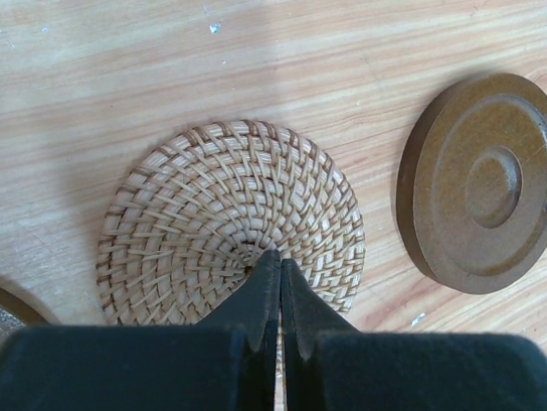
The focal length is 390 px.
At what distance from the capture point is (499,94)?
0.184 m

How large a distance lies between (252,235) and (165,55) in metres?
0.070

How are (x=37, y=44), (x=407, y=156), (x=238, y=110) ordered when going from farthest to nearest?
(x=407, y=156)
(x=238, y=110)
(x=37, y=44)

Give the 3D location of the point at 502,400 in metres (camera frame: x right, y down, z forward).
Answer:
(0.018, 0.016, 0.030)

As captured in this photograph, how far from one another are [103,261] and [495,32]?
0.672 ft

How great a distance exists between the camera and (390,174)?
177 mm

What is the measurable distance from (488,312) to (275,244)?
144mm

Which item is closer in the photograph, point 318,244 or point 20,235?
point 20,235

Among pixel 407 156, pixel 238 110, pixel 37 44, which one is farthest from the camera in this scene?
pixel 407 156

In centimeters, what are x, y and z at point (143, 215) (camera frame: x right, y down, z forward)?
(-4.4, 0.3, 13.3)

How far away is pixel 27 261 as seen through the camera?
126 millimetres

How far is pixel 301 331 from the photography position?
75 millimetres

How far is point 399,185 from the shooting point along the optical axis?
0.178 m

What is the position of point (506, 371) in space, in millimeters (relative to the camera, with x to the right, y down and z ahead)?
(19, 14, 32)

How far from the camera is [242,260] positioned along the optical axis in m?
0.149

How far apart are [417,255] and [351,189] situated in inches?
1.92

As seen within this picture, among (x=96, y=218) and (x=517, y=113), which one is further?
(x=517, y=113)

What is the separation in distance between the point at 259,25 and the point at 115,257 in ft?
0.319

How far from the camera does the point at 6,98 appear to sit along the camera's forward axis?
4.67 inches

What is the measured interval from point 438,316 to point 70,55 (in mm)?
199

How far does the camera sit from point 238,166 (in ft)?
0.471

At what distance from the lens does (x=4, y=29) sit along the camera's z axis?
11.6 cm
